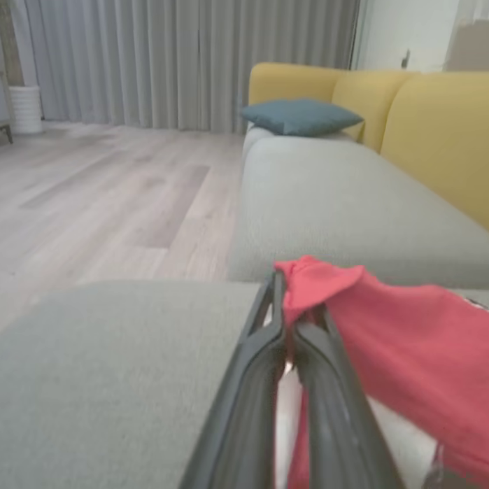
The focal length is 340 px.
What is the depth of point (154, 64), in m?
3.27
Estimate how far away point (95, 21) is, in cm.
308.1
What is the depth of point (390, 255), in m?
0.62
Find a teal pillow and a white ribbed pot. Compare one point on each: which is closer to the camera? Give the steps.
Teal pillow: at (303, 117), depth ≈ 162.1 cm
White ribbed pot: at (24, 94), depth ≈ 260.8 cm
Depths: 162.1 < 260.8
Closer: teal pillow
